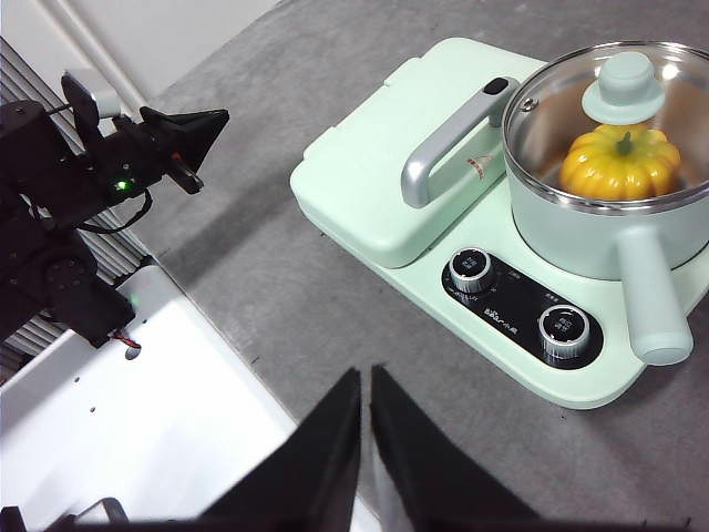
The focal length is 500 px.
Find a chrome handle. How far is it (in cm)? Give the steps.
Location: (489, 102)
Edge pixels: (403, 195), (512, 79)
Span in pixels = √((512 - 403)² + (195 - 79)²) = 159 px
True span ≈ 13.3 cm
Distance from the camera = focal length × true span / span in pixels = 500 × 13.3 / 159 = 41.8 cm
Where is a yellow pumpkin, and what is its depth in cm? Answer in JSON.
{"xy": [614, 161], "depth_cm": 36.5}
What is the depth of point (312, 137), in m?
0.662
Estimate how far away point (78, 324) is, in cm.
53.0
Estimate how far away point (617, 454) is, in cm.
36.0
